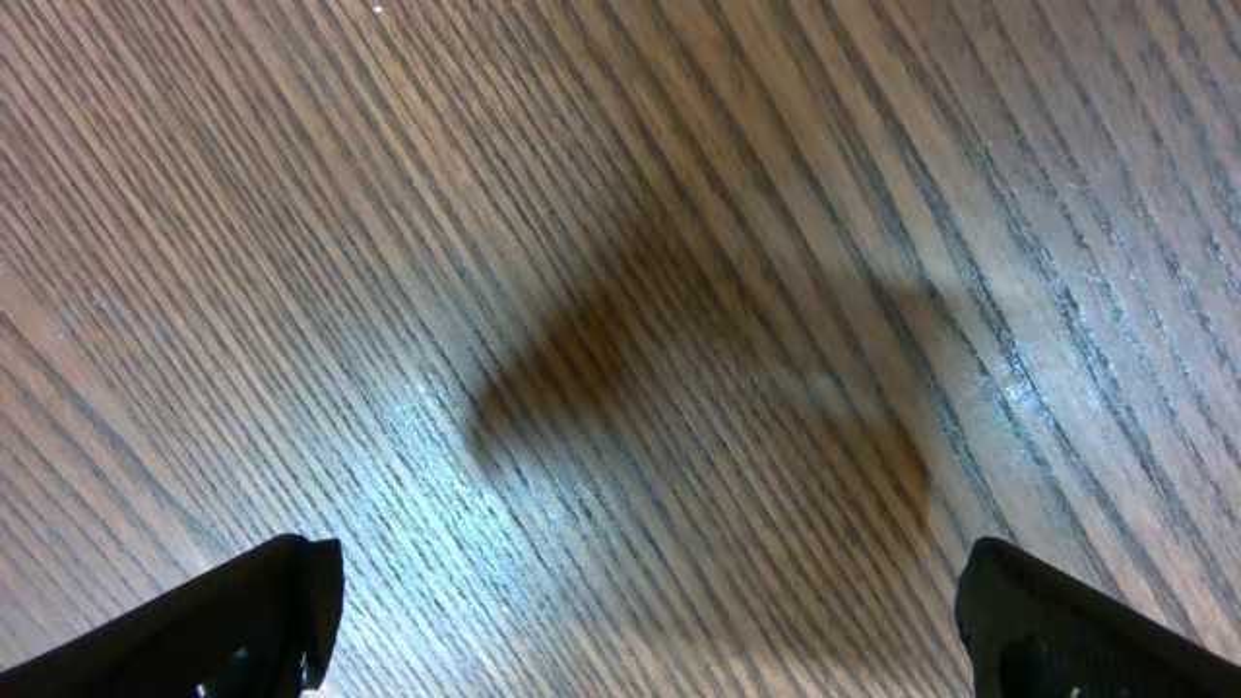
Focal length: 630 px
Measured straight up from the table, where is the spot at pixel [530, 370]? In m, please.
0.000 m
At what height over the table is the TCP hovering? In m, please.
0.025 m
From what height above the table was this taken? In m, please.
0.109 m
